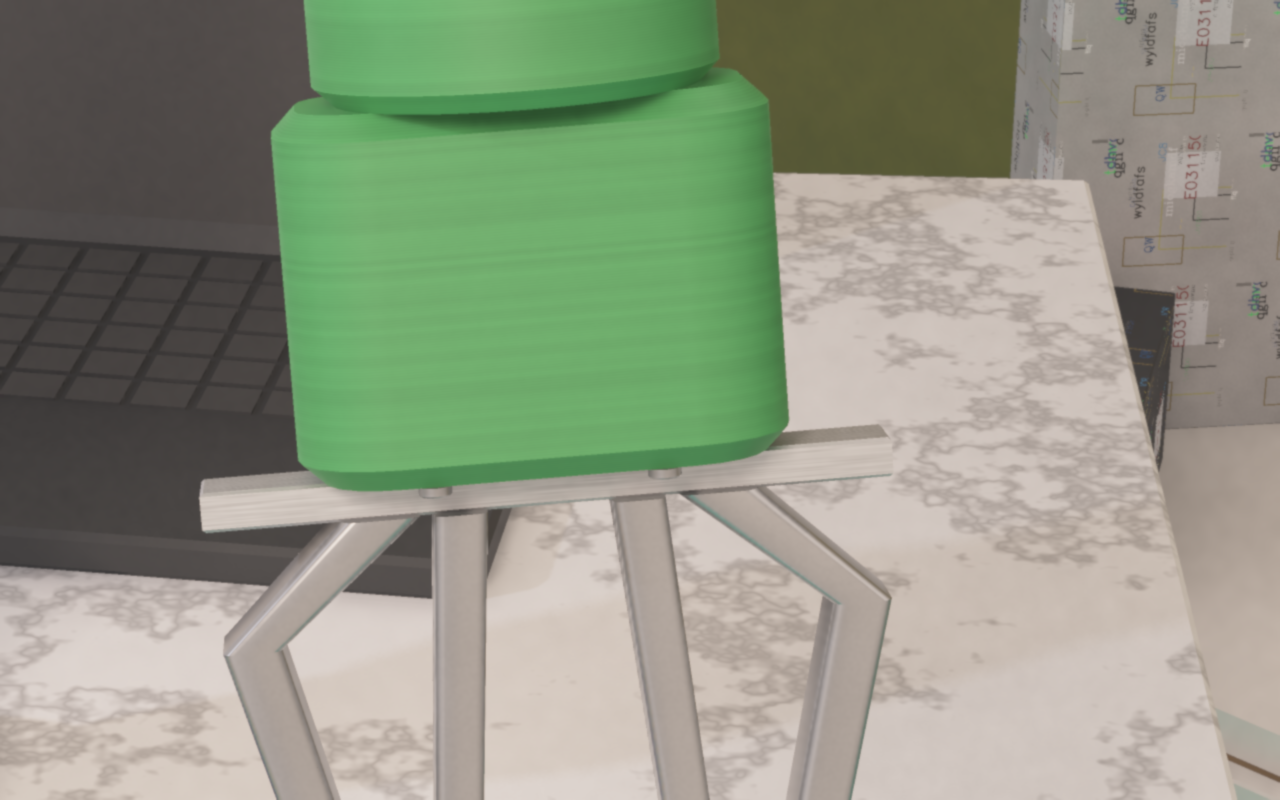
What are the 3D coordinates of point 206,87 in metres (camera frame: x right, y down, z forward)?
(-0.133, -0.096, 1.380)

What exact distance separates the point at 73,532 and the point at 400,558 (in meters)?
0.088

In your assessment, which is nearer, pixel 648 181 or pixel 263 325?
pixel 648 181

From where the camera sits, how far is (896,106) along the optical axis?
11.926 feet

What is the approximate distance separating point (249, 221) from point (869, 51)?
7.504ft

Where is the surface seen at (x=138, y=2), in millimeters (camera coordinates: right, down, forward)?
(-153, -122, 1379)

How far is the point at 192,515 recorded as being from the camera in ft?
3.985

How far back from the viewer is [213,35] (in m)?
1.378

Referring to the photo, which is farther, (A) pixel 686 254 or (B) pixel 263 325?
(B) pixel 263 325

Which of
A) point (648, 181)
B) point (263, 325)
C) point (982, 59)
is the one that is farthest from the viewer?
point (982, 59)

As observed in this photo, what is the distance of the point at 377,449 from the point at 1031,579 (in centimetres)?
57.9

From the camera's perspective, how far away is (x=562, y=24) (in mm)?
640

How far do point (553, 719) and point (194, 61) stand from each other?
32.4cm

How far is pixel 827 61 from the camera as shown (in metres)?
3.675

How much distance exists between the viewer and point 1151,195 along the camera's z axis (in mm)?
1834

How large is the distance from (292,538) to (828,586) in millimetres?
538

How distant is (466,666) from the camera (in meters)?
0.676

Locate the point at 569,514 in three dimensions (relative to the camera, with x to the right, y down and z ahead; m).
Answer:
(-0.020, 0.032, 1.249)

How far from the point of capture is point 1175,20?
1.804 meters

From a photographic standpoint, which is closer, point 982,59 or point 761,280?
point 761,280

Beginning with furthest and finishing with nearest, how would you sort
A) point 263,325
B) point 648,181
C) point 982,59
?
point 982,59 → point 263,325 → point 648,181

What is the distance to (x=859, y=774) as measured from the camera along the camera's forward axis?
111.7 centimetres

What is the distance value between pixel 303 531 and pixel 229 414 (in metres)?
0.079
